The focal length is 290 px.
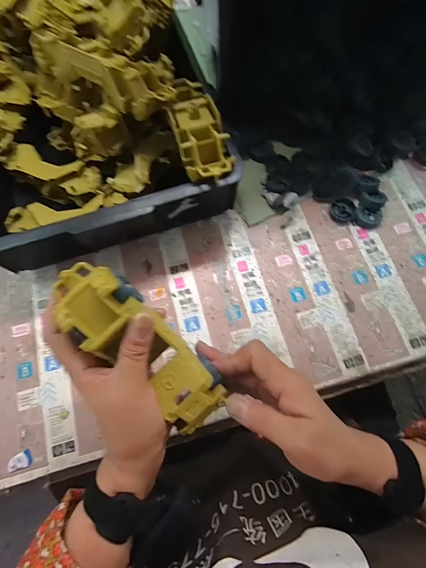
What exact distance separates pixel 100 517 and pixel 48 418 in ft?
0.58

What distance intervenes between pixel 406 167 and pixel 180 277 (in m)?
0.40

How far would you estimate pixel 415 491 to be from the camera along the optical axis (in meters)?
0.24

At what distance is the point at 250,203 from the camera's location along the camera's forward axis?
0.45 metres

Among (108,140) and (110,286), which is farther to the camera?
(108,140)

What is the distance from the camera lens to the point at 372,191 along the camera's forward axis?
1.443 ft

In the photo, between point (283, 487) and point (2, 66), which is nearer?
point (283, 487)

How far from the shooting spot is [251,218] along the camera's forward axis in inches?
17.56

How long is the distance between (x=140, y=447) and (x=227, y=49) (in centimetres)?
48.2

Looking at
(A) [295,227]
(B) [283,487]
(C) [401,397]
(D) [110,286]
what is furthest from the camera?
(C) [401,397]

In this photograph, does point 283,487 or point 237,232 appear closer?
point 283,487

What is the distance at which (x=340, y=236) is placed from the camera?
435 mm

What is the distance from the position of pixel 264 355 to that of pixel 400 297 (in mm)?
269

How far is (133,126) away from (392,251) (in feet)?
1.34

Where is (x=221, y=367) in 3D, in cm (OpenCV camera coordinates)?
(0.7, 7.8, 26.9)

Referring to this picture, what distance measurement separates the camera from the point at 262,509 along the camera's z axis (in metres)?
0.29

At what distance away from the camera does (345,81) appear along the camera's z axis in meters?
0.44

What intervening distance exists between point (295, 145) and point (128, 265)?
327mm

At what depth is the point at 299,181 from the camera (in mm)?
457

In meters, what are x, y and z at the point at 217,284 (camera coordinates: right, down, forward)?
(0.007, 0.001, 0.416)

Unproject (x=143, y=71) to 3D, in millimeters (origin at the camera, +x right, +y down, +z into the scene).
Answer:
(-84, -257, 350)

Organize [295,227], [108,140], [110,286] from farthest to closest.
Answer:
[295,227] → [108,140] → [110,286]

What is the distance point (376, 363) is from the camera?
38.1 cm
